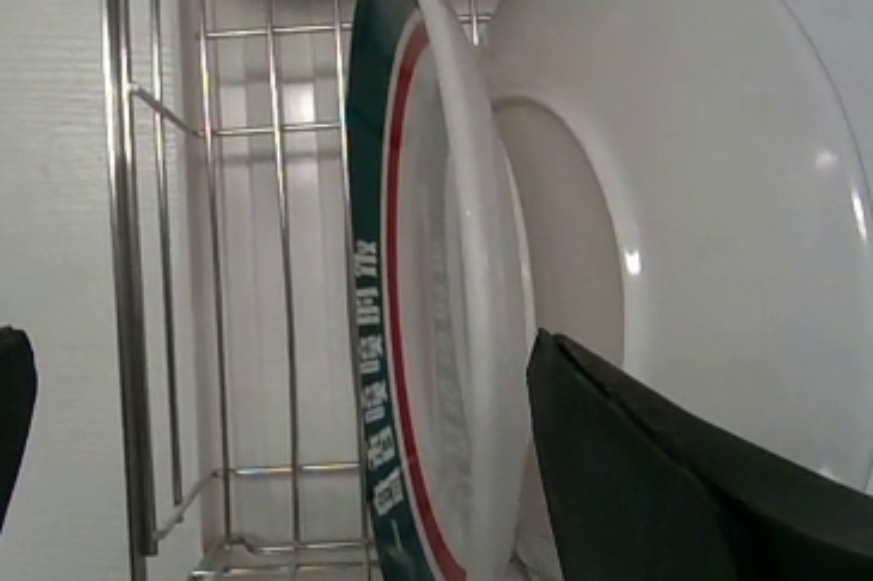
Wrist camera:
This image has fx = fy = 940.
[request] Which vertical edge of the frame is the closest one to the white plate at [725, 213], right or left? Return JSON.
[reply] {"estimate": "right"}
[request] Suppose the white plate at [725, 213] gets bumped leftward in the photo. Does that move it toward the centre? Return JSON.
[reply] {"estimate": "yes"}
